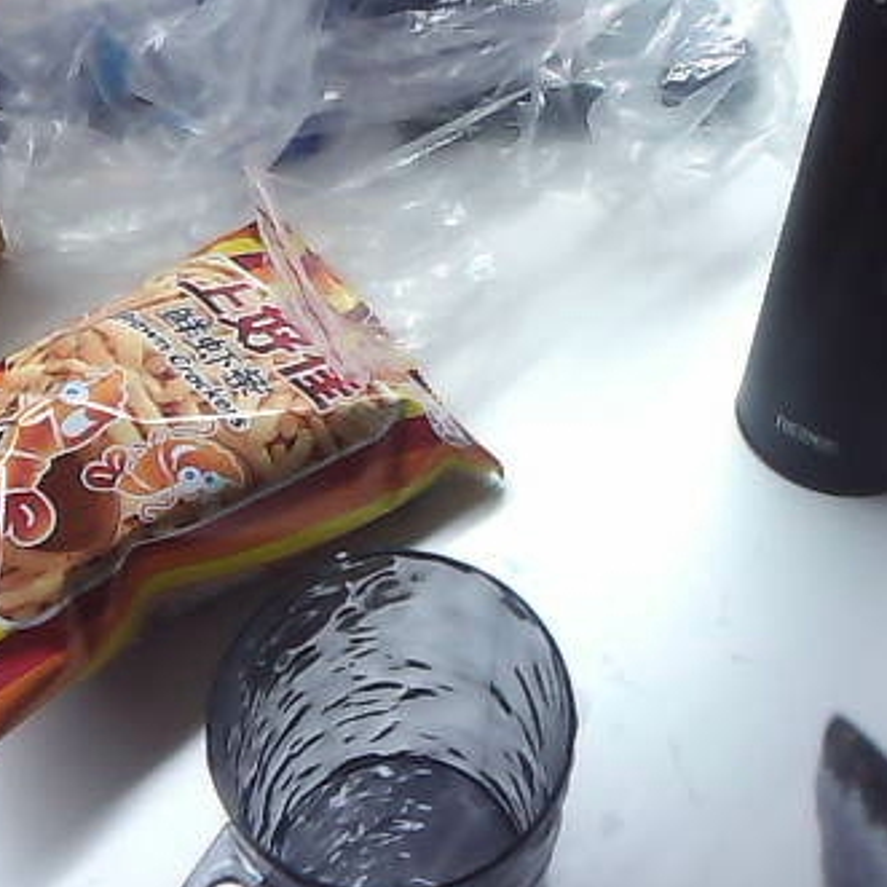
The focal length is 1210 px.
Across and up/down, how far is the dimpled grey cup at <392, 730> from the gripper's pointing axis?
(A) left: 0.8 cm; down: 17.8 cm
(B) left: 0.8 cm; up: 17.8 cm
A
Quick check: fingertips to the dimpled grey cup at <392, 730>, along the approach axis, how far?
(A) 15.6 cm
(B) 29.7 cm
A
